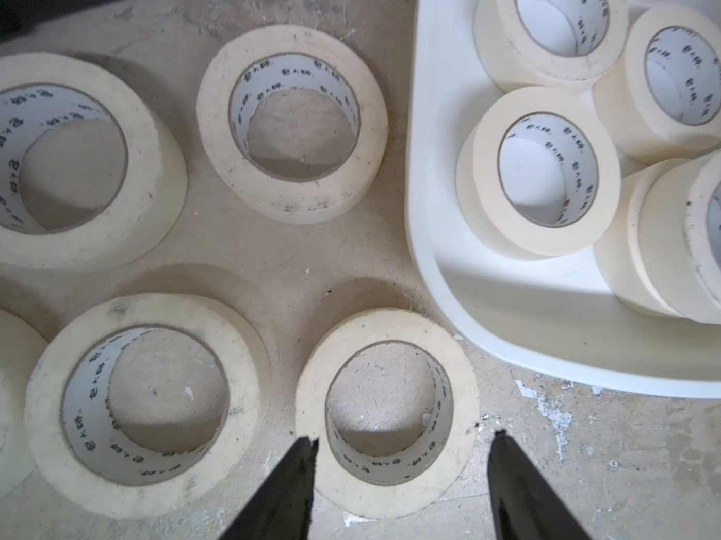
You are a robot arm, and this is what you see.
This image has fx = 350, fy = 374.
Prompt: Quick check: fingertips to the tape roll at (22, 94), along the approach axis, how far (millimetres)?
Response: 151 millimetres

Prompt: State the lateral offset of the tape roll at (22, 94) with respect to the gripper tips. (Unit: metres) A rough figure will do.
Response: 0.22 metres to the left

